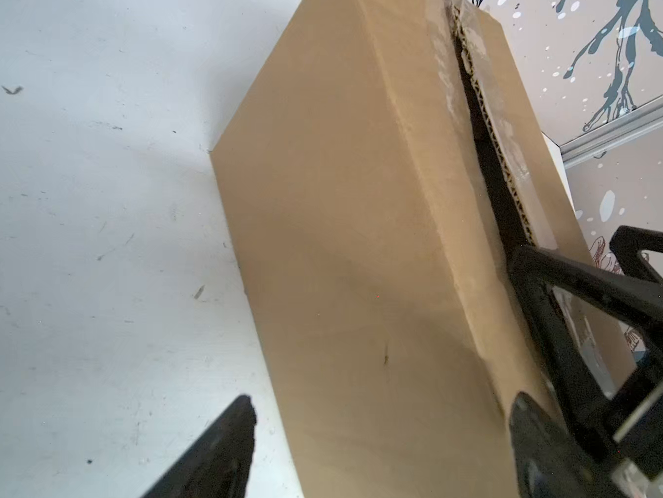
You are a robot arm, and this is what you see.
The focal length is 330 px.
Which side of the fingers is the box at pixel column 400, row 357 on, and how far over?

For the box: 0.9 centimeters right.

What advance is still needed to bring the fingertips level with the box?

Looks like 3.3 centimeters.

